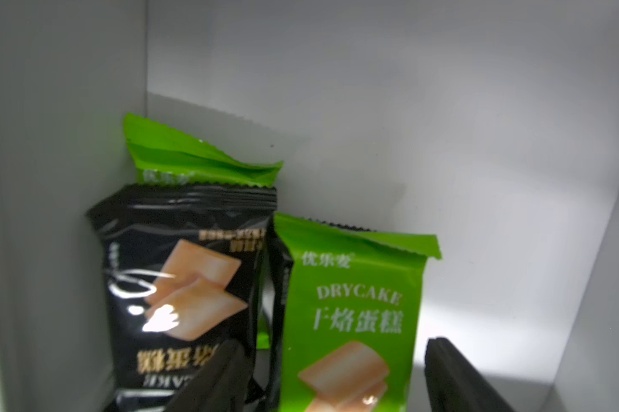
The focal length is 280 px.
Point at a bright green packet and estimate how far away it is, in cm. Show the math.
Pixel: (175, 159)
Opposite edges: (127, 145), (256, 186)
Span in pixels = sqrt((256 - 127)^2 + (186 - 145)^2) = 135 px
Actual span ≈ 4.3 cm
Distance = focal length * actual span / span in pixels = 280 * 4.3 / 135 = 8.9 cm
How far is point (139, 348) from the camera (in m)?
0.08
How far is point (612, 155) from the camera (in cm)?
10.8
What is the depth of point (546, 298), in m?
0.12
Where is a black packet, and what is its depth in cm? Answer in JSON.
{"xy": [183, 306], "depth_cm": 8.1}
